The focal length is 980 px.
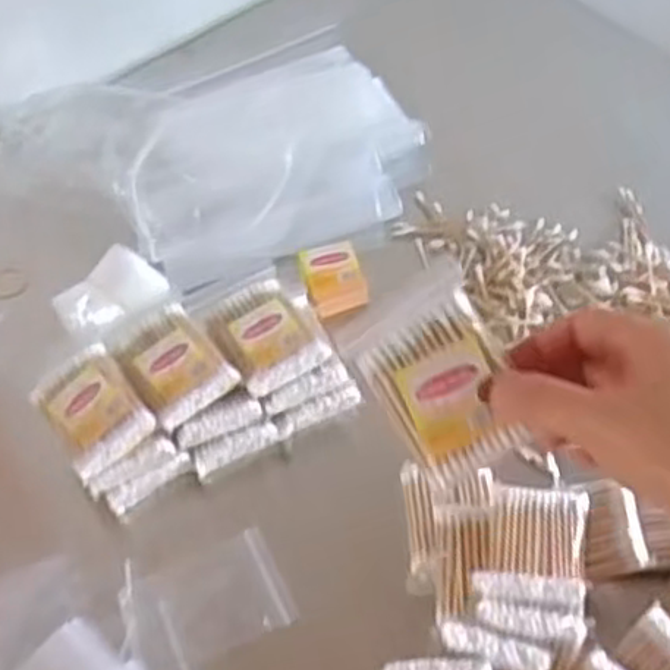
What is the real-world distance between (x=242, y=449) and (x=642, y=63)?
0.56 meters

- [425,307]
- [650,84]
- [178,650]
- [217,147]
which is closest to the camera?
[425,307]

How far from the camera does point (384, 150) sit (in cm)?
80.2

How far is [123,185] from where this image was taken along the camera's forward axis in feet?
2.33

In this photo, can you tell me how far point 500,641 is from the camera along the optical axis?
50.7 centimetres

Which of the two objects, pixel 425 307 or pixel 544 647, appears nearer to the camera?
pixel 425 307

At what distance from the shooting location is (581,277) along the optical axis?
72.0 cm

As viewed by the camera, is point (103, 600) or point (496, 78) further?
point (496, 78)

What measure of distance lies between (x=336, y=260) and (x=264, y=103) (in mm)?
162

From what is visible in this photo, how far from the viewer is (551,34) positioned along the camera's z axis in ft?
3.14

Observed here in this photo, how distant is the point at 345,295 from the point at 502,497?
0.21 meters

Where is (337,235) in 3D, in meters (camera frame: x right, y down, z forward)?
(0.002, -0.075, 0.748)

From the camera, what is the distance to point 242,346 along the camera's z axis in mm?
622

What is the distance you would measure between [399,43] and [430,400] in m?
0.61

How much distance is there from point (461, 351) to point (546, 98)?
608mm

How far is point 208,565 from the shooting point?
604mm

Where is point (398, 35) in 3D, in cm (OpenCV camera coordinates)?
(5.8, -28.1, 95.2)

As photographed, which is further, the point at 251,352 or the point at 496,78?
the point at 496,78

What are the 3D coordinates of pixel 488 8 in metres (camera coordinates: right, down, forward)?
(0.144, -0.306, 0.957)

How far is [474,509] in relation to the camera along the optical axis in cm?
57.0

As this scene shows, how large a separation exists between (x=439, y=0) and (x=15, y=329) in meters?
0.50

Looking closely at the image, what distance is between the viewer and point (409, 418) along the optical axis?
431mm

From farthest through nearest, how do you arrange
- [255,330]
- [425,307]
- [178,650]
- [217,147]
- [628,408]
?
[217,147]
[255,330]
[178,650]
[425,307]
[628,408]
